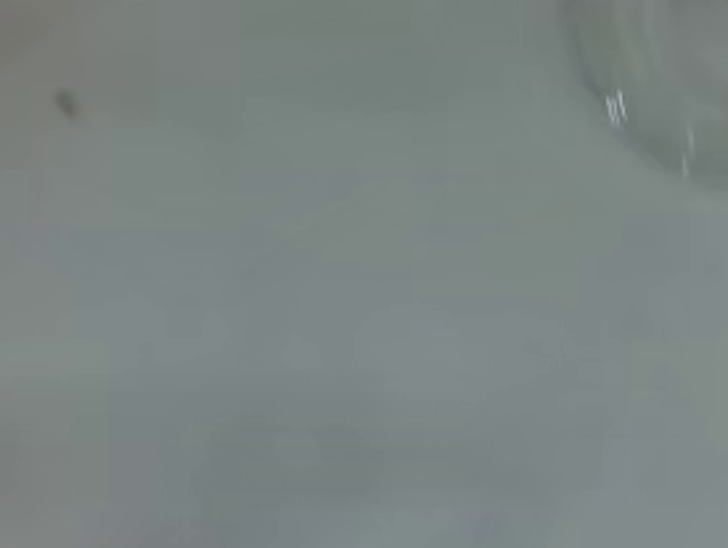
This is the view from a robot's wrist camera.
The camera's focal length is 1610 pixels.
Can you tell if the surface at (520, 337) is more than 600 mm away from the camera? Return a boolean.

false

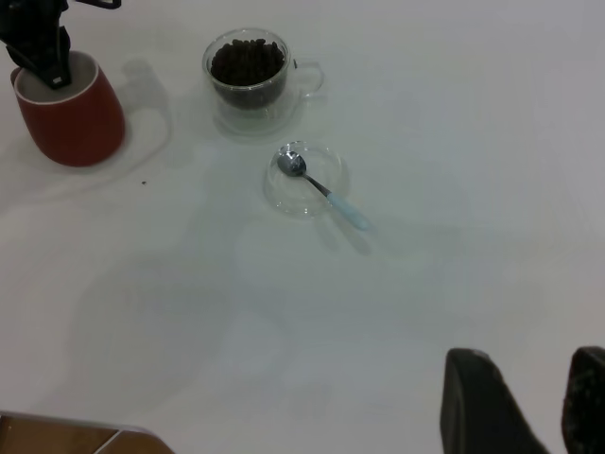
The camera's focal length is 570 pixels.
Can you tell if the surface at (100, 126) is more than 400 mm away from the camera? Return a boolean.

true

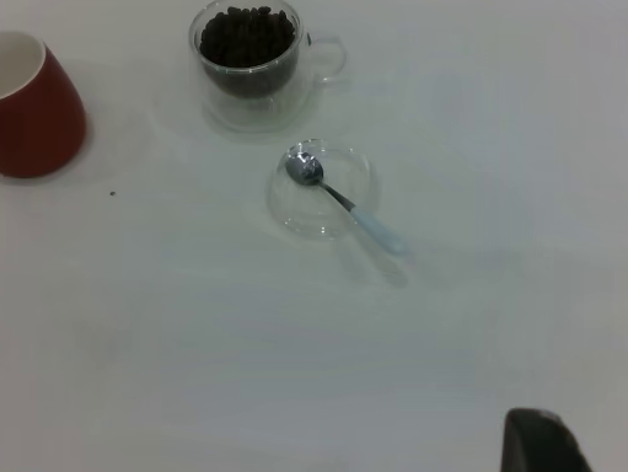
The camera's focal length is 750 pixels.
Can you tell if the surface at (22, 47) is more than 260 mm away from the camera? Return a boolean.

true

